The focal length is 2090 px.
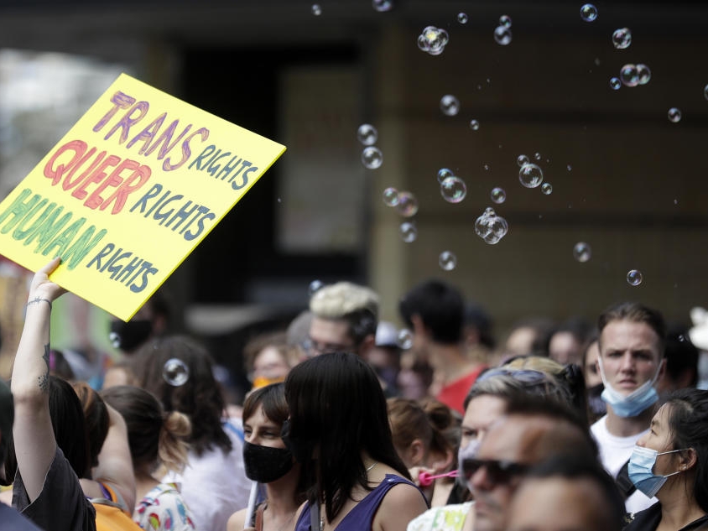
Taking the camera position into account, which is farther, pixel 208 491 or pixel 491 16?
pixel 491 16

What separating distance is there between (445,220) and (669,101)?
246 centimetres

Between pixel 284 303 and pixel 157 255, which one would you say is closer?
pixel 157 255

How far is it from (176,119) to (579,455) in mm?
3481

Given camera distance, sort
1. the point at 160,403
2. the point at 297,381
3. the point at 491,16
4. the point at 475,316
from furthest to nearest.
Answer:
1. the point at 491,16
2. the point at 475,316
3. the point at 160,403
4. the point at 297,381

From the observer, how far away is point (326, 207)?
882 inches

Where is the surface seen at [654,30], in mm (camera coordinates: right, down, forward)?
(2832, -2212, 19642)

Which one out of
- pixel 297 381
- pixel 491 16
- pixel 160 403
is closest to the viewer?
pixel 297 381

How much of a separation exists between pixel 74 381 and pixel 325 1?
10.7m

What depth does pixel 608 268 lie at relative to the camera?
20269 mm

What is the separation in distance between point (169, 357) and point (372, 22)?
10971mm

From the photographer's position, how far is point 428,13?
1856 centimetres

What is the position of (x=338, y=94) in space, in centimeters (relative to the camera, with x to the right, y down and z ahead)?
(-16, -182, 2216)

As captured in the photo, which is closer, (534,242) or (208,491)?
(208,491)

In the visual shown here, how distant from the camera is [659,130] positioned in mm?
20219

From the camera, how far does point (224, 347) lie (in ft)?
70.3

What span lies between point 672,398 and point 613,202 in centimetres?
1378

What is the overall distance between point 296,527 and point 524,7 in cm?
1248

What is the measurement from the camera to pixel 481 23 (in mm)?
19400

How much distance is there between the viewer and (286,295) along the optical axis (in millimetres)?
22770

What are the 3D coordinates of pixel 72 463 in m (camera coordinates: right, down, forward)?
(-0.83, 0.58, 6.13)

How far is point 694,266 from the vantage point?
20061 millimetres

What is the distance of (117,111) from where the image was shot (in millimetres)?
7067
